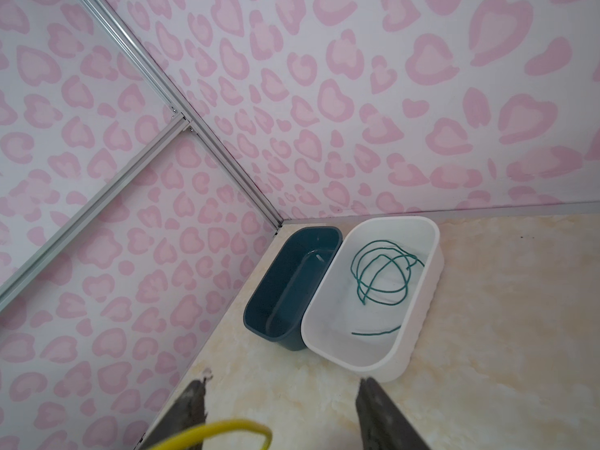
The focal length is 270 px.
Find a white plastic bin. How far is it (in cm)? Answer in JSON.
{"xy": [348, 317], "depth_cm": 47.0}
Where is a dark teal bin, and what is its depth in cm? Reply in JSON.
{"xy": [278, 304], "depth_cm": 60.4}
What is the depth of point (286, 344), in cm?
47.1
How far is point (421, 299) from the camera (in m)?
0.358
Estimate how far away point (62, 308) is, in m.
0.603
